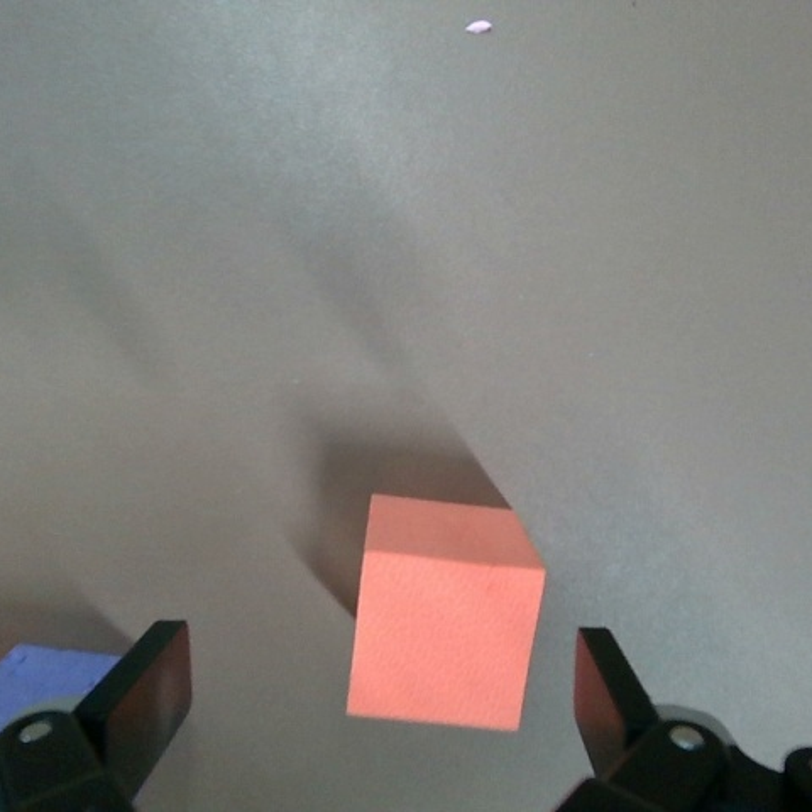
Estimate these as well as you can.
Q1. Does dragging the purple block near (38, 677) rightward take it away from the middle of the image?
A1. no

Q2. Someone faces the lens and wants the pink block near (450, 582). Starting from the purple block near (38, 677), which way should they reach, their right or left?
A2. left

